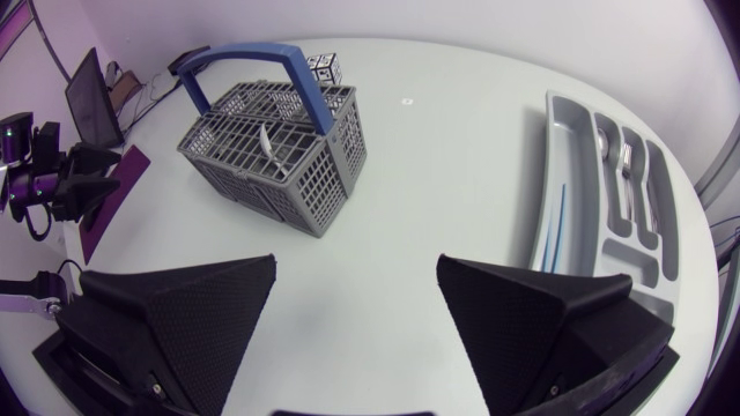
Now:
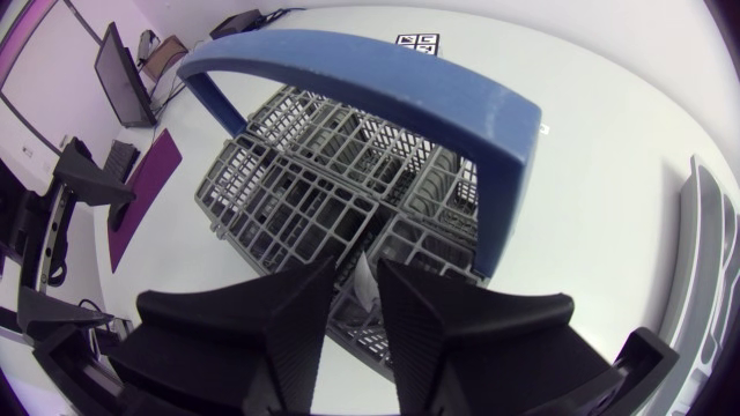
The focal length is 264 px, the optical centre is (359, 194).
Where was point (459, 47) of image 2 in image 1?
[356, 62]
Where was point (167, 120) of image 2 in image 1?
[133, 138]
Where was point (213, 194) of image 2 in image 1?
[189, 145]
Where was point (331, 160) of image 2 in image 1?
[256, 111]
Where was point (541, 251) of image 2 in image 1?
[402, 168]
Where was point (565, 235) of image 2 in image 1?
[422, 157]
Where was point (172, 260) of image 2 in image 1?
[145, 230]
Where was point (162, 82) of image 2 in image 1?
[124, 111]
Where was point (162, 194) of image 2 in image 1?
[135, 189]
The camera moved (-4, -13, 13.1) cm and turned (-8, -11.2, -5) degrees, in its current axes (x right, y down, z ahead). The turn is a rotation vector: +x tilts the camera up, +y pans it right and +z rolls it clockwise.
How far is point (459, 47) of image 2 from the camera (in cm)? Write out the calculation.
Same point in image 1: (356, 62)
Lens distortion: too large to triangulate
Depth by eye ≈ 36.2 cm
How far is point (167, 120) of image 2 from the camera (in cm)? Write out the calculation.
Same point in image 1: (133, 138)
Lens distortion: too large to triangulate
Depth by eye ≈ 61.0 cm
